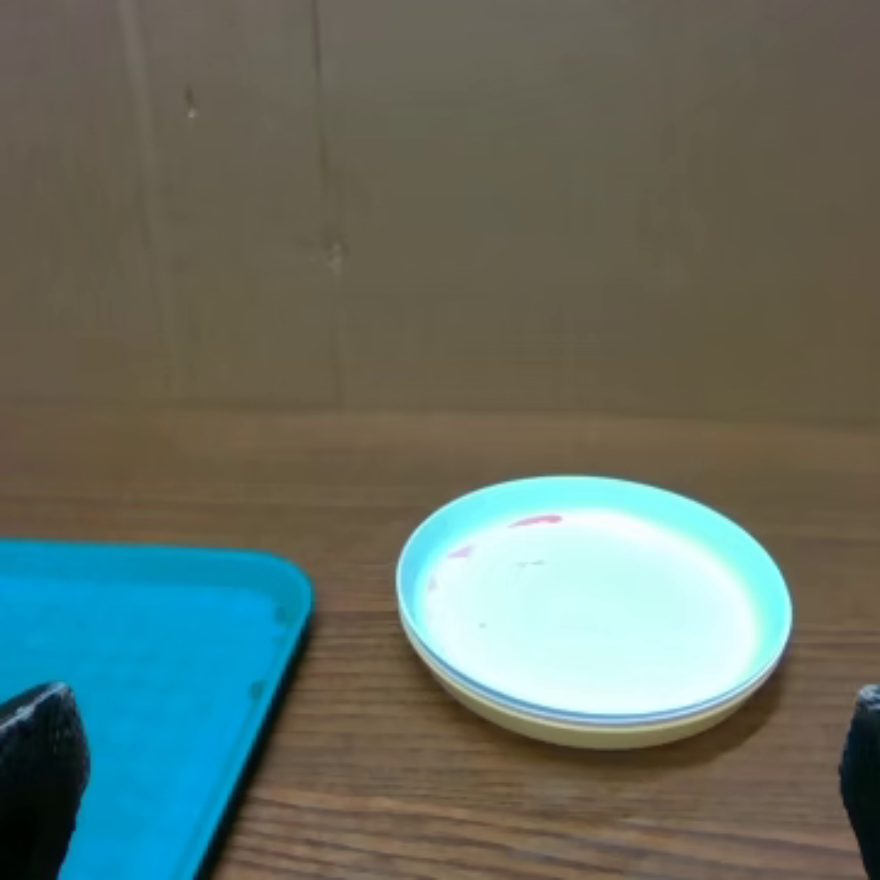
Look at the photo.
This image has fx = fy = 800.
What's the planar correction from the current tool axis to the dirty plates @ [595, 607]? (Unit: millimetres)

65 to the right, 170 down

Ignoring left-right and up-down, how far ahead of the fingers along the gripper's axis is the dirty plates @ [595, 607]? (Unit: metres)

0.253

